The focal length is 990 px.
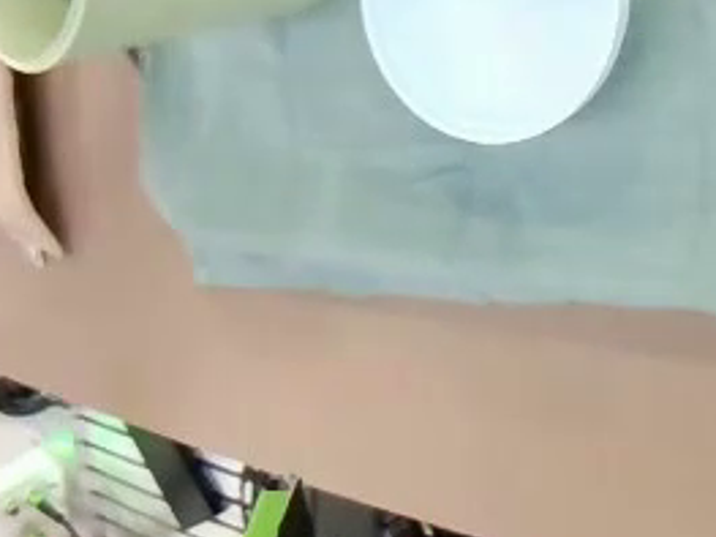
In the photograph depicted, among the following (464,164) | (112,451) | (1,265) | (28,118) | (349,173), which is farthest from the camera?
(112,451)

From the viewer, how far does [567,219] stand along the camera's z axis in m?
0.420

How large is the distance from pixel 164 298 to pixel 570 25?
35.4cm

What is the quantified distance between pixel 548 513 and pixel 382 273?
0.483 feet

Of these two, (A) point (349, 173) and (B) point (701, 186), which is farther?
(A) point (349, 173)

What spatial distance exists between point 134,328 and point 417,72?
33.2cm

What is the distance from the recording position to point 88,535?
1057 millimetres

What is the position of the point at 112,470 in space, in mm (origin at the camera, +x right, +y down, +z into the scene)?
(-257, 207, 997)

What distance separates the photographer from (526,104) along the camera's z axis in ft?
1.216

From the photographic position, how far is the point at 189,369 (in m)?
0.629

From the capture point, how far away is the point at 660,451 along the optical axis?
43.5cm

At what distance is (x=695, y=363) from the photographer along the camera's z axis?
16.23 inches

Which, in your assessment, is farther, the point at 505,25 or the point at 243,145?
the point at 243,145

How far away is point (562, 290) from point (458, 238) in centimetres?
5.4

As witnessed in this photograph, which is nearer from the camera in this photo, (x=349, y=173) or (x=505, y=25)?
(x=505, y=25)

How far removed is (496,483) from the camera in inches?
19.60

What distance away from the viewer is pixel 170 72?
1.765 ft

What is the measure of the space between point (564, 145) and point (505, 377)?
12.3 cm

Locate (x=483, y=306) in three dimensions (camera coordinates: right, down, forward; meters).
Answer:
(0.060, 0.018, 0.475)

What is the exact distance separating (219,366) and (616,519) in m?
0.265

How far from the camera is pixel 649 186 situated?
1.294ft

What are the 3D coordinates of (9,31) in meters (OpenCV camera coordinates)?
(-0.145, -0.095, 0.383)

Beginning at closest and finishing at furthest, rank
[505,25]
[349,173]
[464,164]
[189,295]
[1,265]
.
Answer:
[505,25] < [464,164] < [349,173] < [189,295] < [1,265]
